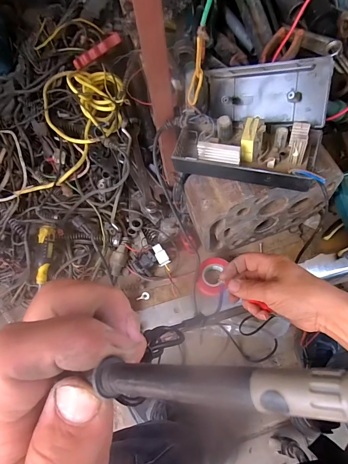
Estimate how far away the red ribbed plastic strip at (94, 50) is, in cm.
54.3
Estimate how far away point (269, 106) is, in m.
0.343
